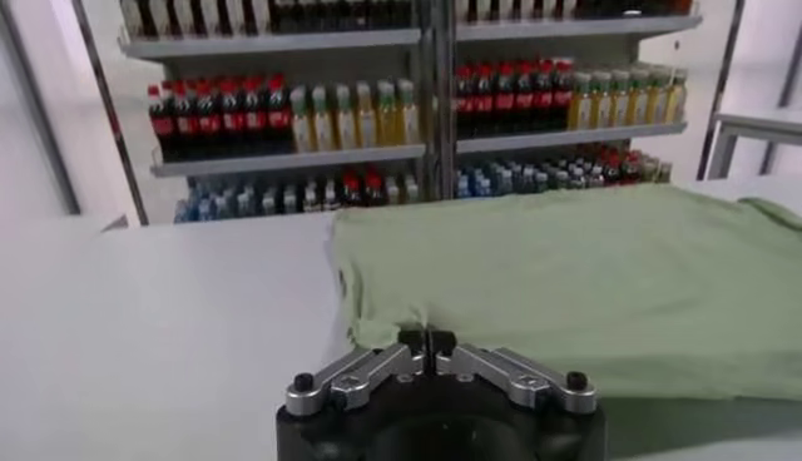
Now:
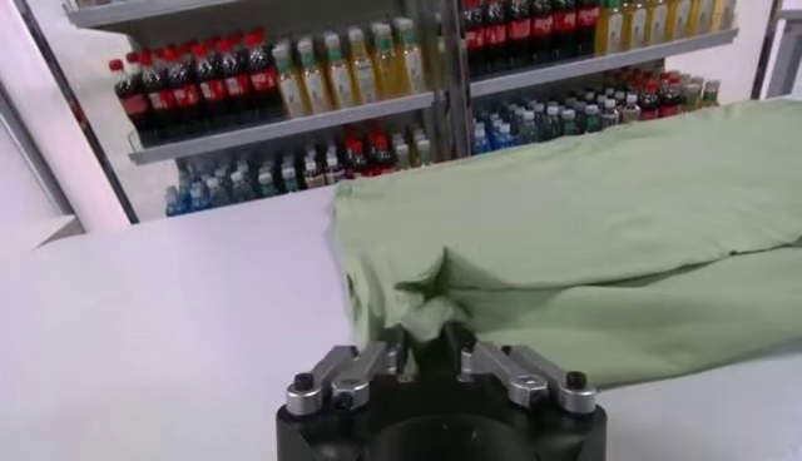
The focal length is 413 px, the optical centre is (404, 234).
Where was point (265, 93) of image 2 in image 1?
[278, 129]
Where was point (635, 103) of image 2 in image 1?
[600, 174]
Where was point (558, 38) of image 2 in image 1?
[536, 112]
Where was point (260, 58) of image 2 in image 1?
[278, 99]
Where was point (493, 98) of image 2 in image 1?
[477, 156]
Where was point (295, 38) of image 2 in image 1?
[310, 86]
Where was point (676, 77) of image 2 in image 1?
[637, 155]
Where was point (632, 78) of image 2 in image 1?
[600, 152]
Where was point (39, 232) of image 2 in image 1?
[96, 220]
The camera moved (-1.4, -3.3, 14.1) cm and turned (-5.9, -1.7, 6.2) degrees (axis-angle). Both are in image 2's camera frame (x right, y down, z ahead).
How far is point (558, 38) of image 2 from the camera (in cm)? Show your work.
In image 1: (536, 112)
Lens distortion: small
Corrected for the turn = (536, 112) rotated by (5.9, 1.7, -6.2) degrees = (538, 48)
Parallax in x = 538 - 558 = -20 px
Pixels from centre = 538 - 404 = 134 px
Depth = (focal length * move right - pixels from centre * move ahead) / parallax = (413 * (-1.4) - 134 * 14.1) / (-20) = (-578.2 - 1889.4) / (-20) = -2467.6 / (-20) = 123.4 cm
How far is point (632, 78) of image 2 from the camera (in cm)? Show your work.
In image 1: (600, 152)
Lens distortion: small
Corrected for the turn = (600, 152) rotated by (5.9, 1.7, -6.2) degrees = (608, 83)
Parallax in x = 608 - 632 = -24 px
Pixels from centre = 608 - 404 = 204 px
Depth = (focal length * move right - pixels from centre * move ahead) / parallax = (413 * (-1.4) - 204 * 14.1) / (-24) = (-578.2 - 2876.4) / (-24) = -3454.6 / (-24) = 143.9 cm
